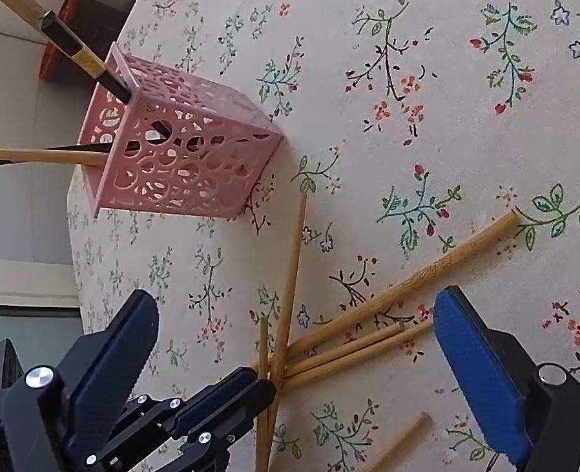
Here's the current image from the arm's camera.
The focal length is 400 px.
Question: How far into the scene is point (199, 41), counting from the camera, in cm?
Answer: about 32.7 centimeters

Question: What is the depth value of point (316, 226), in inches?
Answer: about 8.7 inches

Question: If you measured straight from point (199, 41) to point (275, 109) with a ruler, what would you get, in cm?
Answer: about 14.5 centimeters

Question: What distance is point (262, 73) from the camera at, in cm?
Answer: about 26.0 centimeters

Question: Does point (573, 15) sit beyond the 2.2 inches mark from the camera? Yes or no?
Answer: yes

